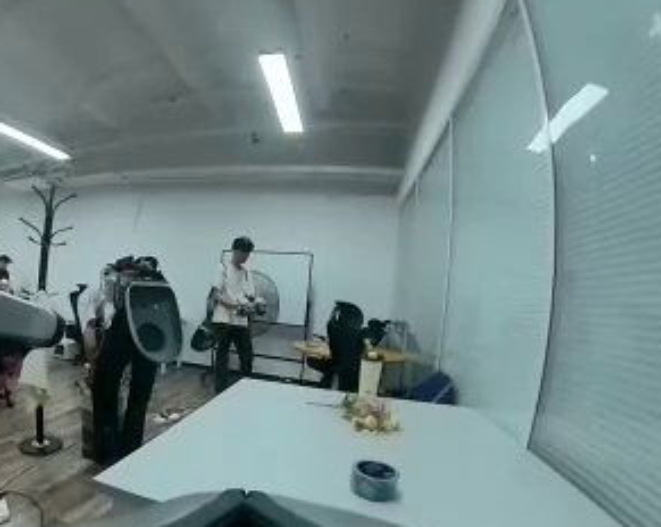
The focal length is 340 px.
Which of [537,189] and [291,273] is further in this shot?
[291,273]

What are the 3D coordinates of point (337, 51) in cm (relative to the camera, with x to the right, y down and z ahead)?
(14.4, -215.3, 338.4)

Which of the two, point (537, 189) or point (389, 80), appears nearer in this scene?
point (537, 189)

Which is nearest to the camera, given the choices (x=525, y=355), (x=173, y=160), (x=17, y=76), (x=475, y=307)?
(x=525, y=355)

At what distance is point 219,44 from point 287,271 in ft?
8.550

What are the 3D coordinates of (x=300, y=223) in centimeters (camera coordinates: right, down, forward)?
(-37.5, -52.5, 456.1)

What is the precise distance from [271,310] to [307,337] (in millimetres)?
563

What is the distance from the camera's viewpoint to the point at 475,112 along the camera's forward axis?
70.31 inches

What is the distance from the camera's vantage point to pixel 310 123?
391.4 centimetres

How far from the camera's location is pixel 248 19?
2.926 metres

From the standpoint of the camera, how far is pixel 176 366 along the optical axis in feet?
14.055

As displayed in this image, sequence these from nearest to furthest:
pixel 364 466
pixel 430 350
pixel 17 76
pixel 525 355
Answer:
1. pixel 364 466
2. pixel 525 355
3. pixel 430 350
4. pixel 17 76

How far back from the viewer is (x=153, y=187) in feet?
15.670

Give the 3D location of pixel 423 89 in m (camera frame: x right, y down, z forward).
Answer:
(0.857, -1.539, 3.049)

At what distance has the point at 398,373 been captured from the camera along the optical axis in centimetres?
317.7

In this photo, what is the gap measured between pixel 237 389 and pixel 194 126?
428.7 cm

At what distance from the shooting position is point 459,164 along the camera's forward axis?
2053 mm

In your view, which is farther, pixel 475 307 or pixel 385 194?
pixel 385 194

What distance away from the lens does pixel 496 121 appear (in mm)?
1520

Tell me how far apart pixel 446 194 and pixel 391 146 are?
2.402 m

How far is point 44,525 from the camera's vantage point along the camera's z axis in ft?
2.905

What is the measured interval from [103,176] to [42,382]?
3903mm

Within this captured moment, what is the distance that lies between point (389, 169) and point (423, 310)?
6.945 ft
